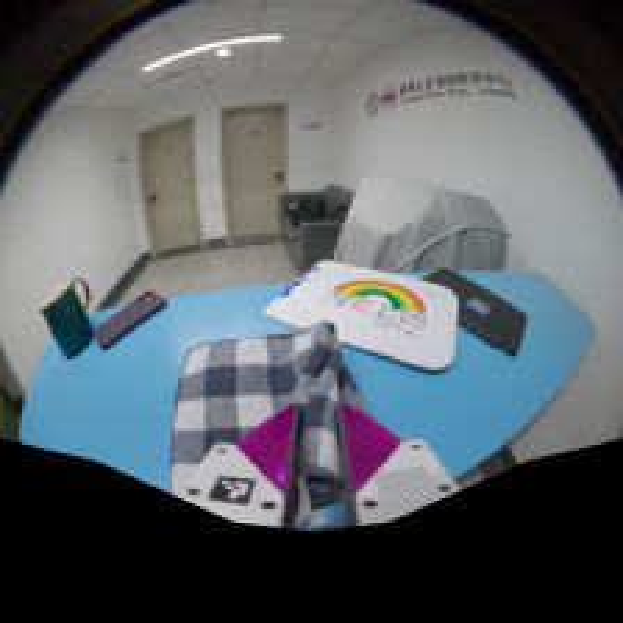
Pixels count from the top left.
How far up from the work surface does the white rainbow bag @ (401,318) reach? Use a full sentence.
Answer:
The white rainbow bag @ (401,318) stands 0.022m high.
